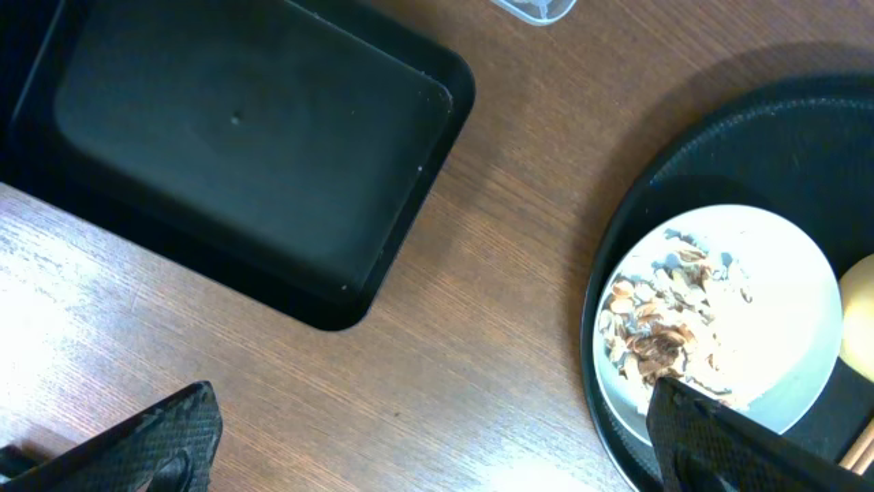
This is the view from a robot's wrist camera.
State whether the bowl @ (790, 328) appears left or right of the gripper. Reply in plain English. Relative to the end effector, the bowl @ (790, 328) falls on the right.
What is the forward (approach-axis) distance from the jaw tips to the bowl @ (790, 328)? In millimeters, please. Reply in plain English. Measured along the approach axis, the fingertips are short of the bowl @ (790, 328) by 204 mm.
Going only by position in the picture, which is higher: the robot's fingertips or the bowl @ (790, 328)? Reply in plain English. In the picture, the bowl @ (790, 328) appears higher than the robot's fingertips.
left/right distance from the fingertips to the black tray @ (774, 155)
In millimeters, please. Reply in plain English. Measured left/right from the fingertips, the black tray @ (774, 155) sits 250 mm to the right.
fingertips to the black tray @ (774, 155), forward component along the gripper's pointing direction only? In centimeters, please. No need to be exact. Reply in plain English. For the fingertips to be even with the black tray @ (774, 155), the arm must advance 25 cm.
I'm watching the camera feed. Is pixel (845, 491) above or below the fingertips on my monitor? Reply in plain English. Pixel (845, 491) appears below the fingertips in the shot.
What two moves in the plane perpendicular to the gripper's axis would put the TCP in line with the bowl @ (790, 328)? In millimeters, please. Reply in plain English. In the gripper frame, pointing the fingers straight at the bowl @ (790, 328) calls for a shift of 269 mm to the right and 131 mm down.
